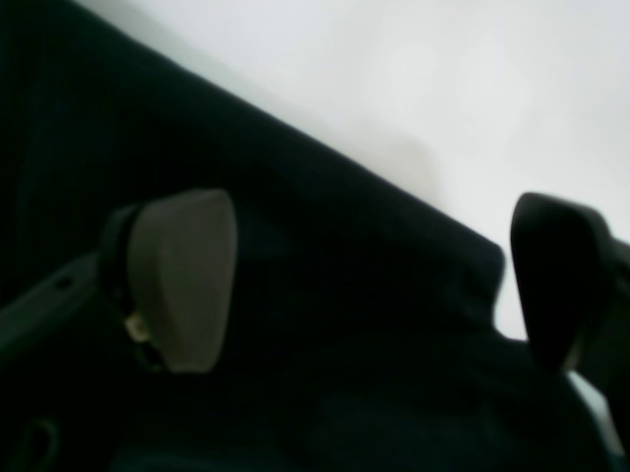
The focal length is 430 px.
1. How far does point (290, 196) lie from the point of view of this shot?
Point (290, 196) sits about 12.8 cm away.
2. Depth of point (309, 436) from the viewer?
I'd say 14.1 cm.
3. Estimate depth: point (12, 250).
Point (12, 250) sits about 13.9 cm away.
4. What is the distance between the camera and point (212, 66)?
Around 15.5 cm.
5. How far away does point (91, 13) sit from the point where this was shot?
Depth: 14.2 cm.
